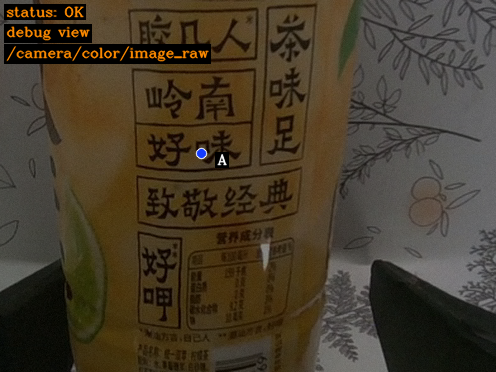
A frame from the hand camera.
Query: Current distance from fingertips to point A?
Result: The fingertips are 76 millimeters from point A.
